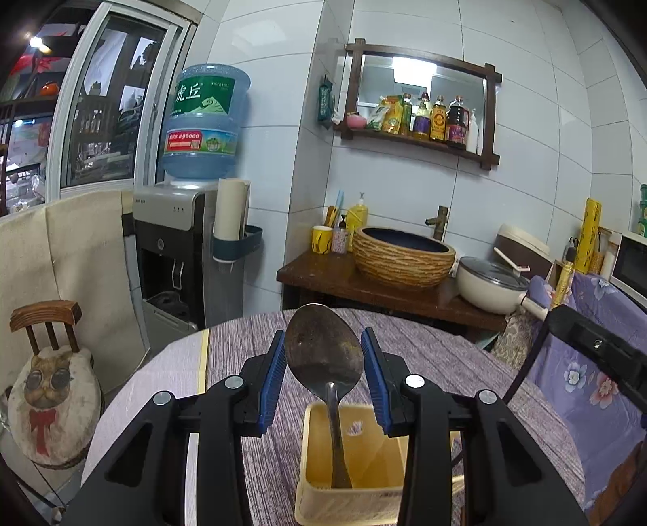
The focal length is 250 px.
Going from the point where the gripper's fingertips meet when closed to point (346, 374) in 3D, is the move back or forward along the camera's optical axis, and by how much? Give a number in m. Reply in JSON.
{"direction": "back", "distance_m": 0.026}

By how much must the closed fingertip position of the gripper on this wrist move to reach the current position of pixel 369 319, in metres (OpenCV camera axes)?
(0.106, 0.077, 0.440)

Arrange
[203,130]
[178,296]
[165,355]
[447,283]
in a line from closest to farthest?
[165,355] < [203,130] < [178,296] < [447,283]

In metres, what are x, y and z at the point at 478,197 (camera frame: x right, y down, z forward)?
(0.701, -0.339, 0.935)

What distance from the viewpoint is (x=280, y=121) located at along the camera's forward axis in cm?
70.2

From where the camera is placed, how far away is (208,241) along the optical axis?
0.651 meters

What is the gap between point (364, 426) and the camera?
16.3 cm

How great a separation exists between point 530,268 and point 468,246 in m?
0.339

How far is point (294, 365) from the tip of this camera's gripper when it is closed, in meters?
0.029

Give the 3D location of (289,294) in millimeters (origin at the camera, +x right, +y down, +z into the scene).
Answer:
(-127, 82, 894)

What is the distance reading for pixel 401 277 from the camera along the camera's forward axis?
73.3 centimetres

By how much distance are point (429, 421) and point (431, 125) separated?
1.099 meters

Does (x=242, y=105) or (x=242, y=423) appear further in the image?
(x=242, y=105)

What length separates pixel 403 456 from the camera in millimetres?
136

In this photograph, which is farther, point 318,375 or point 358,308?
point 358,308

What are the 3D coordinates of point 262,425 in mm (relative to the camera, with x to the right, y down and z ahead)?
(-19, 47, 64)

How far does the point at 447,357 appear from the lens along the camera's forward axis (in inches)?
17.88

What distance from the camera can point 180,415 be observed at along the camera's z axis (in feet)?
0.200

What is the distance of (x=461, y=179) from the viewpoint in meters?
0.937

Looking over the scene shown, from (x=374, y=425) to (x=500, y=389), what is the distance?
1.247 feet

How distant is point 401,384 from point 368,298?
2.187ft

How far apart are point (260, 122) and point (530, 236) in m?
1.127

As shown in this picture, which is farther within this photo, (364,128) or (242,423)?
(364,128)

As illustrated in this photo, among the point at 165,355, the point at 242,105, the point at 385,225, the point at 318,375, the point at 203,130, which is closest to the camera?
the point at 318,375

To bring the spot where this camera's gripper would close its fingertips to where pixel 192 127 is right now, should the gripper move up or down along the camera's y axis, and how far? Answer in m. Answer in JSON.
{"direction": "up", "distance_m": 0.444}

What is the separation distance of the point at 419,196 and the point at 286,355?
1.078m

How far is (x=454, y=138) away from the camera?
2.605ft
